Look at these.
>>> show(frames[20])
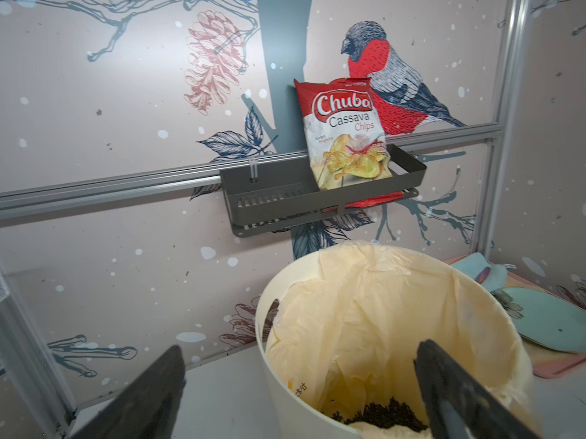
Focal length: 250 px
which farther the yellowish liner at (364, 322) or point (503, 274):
Point (503, 274)
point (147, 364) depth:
585mm
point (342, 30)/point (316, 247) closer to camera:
Point (342, 30)
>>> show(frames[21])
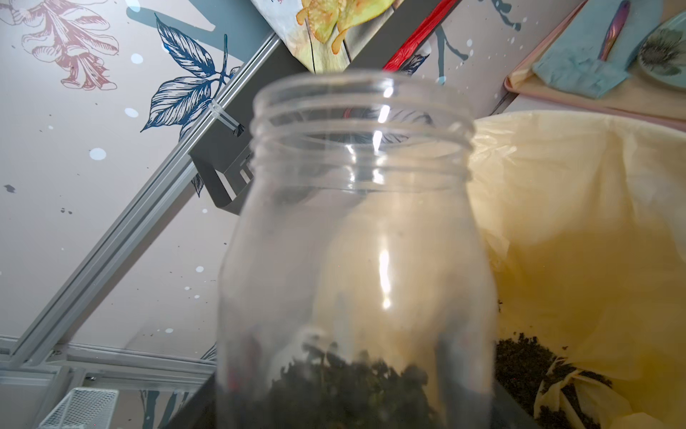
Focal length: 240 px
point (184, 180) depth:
331mm
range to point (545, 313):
325mm
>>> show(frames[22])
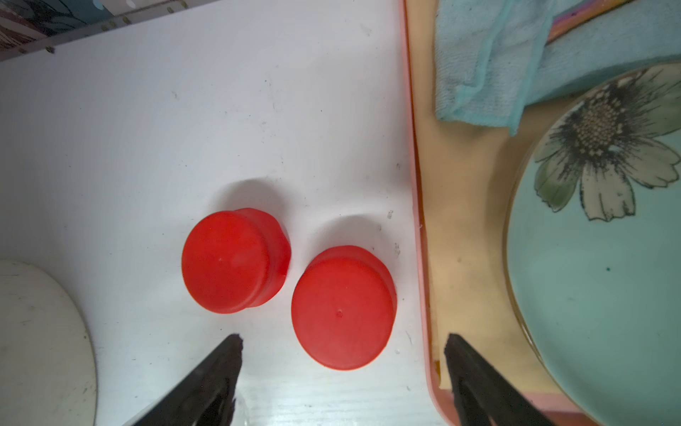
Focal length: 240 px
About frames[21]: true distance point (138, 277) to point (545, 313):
630mm
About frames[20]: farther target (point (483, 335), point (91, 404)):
Point (91, 404)
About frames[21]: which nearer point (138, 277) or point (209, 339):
Point (138, 277)
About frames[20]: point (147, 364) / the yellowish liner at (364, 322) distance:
513mm
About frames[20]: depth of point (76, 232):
464mm
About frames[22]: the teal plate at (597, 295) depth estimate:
140mm
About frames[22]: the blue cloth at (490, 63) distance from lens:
148mm
